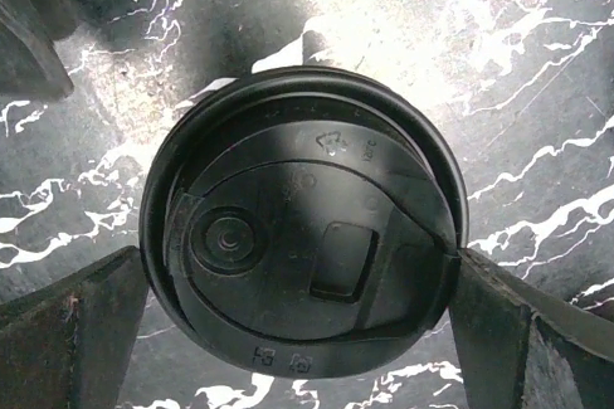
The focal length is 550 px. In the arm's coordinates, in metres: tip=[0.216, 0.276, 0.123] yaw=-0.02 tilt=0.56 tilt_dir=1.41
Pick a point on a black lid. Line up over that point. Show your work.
Black lid: at (303, 215)
Going straight down, the gripper lands at: (293, 257)
Gap right in the image ≈ 0.002 m
Gap up in the image ≈ 0.018 m
Image right, in the arm's axes = (cos(yaw), sin(yaw)) = (cos(-0.02), sin(-0.02)) = (1.000, -0.020)
Image up, in the arm's axes = (-sin(yaw), cos(yaw)) = (0.020, 1.000)
Move = gap right × image right + gap up × image up = 0.002 × (1.000, -0.020) + 0.018 × (0.020, 1.000) = (0.002, 0.018) m
New position = tip + move = (0.216, 0.276) + (0.002, 0.018) = (0.218, 0.294) m
Length of the move = √(0.002² + 0.018²) = 0.018 m
Lined up to begin with (within 0.02 m)? 0.018 < 0.02, so yes
